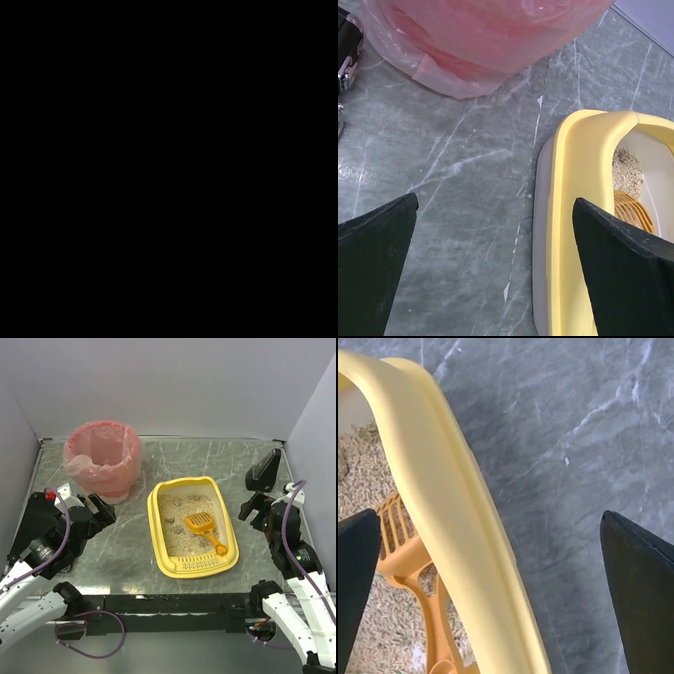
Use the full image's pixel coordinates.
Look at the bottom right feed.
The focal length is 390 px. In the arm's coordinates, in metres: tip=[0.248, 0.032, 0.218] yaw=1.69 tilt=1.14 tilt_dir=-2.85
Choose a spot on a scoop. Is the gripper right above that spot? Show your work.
Scoop: pixel (417, 580)
Spot straight below the gripper: (583, 544)
Error right in the image ≈ -0.140 m
Error up in the image ≈ -0.033 m
Image right, in the arm's axes = (cos(yaw), sin(yaw)) = (cos(1.69), sin(1.69)) = (-0.119, 0.993)
Image up, in the arm's axes = (-sin(yaw), cos(yaw)) = (-0.993, -0.119)
Move = error right × image right + error up × image up = -0.140 × (-0.119, 0.993) + (-0.033) × (-0.993, -0.119) = (0.049, -0.135) m
Goal = tip + move = (0.248, 0.032) + (0.049, -0.135) = (0.297, -0.103) m
Length of the move = √(0.049² + (-0.135)²) = 0.144 m
Lined up (within 0.02 m)? 0.144 ≥ 0.02, so no
